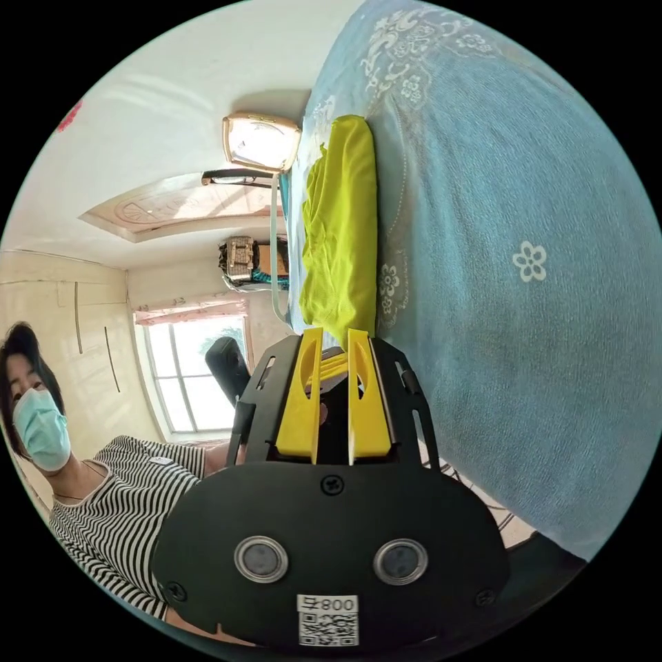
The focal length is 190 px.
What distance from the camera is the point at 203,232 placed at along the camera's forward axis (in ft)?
6.616

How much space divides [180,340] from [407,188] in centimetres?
466.5

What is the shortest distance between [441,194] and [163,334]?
489.0cm

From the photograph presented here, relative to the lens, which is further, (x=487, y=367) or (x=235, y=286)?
(x=235, y=286)

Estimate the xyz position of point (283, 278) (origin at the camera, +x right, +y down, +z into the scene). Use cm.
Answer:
(-79.1, -90.3, 289.5)

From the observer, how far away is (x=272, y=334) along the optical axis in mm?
3791

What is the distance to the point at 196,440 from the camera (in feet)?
11.964

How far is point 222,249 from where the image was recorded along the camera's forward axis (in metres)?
2.484

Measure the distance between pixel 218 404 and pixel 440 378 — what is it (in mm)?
4937

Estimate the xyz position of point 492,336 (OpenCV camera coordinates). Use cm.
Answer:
(12.5, 0.0, 12.0)

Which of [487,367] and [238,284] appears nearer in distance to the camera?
[487,367]

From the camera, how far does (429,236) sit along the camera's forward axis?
0.176 m

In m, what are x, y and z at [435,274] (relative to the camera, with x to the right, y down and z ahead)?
(0.106, -0.063, 0.179)

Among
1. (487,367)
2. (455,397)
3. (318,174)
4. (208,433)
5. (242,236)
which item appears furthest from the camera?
(208,433)

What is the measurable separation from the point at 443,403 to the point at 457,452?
52 mm

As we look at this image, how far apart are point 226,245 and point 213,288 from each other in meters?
1.077

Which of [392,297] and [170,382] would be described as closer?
[392,297]

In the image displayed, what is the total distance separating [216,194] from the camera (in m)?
1.392

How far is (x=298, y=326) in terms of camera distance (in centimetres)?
93.7

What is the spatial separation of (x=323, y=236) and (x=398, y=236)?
20.7 centimetres

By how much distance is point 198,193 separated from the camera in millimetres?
1268

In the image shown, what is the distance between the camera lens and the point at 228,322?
3570 mm

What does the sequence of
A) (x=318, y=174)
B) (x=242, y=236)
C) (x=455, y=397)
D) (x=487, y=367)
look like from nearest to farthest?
(x=487, y=367), (x=455, y=397), (x=318, y=174), (x=242, y=236)
